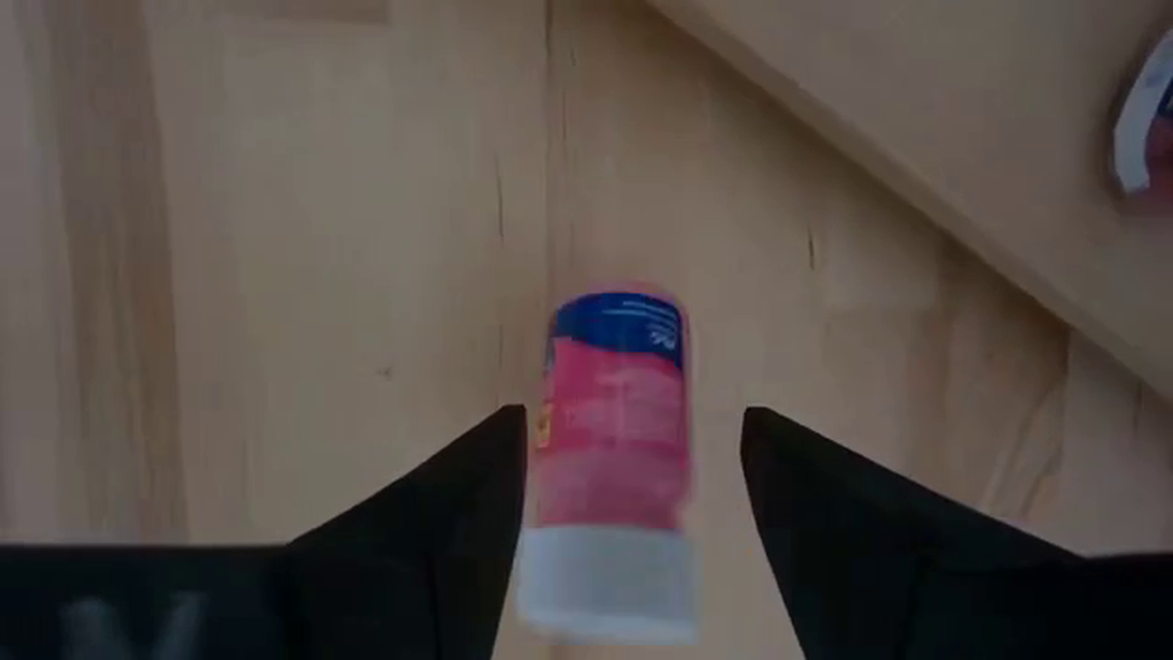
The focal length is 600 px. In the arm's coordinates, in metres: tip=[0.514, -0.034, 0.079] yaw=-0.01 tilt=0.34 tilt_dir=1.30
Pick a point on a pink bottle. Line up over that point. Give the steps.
Pink bottle: at (605, 569)
Spot straight below the gripper: (635, 429)
Offset right in the image ≈ -0.008 m
Offset up in the image ≈ -0.024 m
Image right, in the arm's axes = (cos(yaw), sin(yaw)) = (cos(-0.01), sin(-0.01)) = (1.000, -0.010)
Image up, in the arm's axes = (-sin(yaw), cos(yaw)) = (0.010, 1.000)
Move = offset right × image right + offset up × image up = -0.008 × (1.000, -0.010) + (-0.024) × (0.010, 1.000) = (-0.008, -0.024) m
New position = tip + move = (0.514, -0.034) + (-0.008, -0.024) = (0.506, -0.058) m
Distance to move = √((-0.008)² + (-0.024)²) = 0.025 m
Lined up already (within 0.02 m)? 0.025 ≥ 0.02, so no
